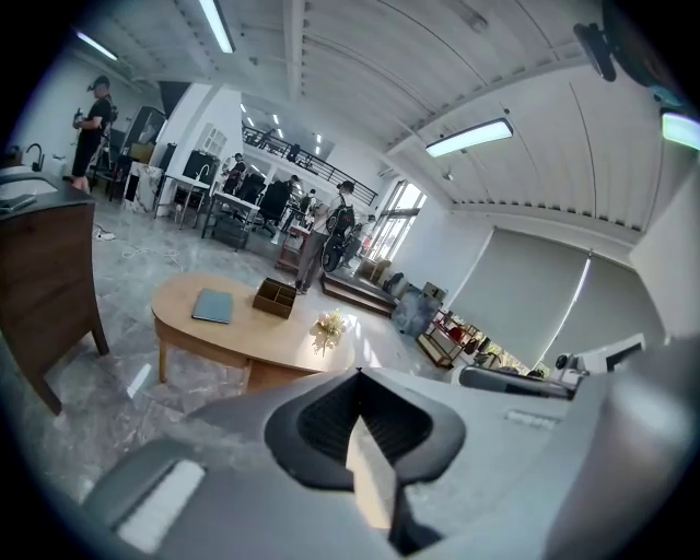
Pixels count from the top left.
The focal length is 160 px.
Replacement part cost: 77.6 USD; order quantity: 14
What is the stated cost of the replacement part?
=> The stated cost of the replacement part is 77.6 USD.
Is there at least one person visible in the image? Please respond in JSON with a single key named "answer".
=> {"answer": "yes"}
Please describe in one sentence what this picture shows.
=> The picture is a wide-angle view of a bright, white-walled workspace with a marble-patterned floor, wooden furniture in the foreground, and several people standing among desks and equipment in the background.
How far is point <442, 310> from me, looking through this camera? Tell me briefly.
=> Roughly 2.78 metres from the viewpoint.
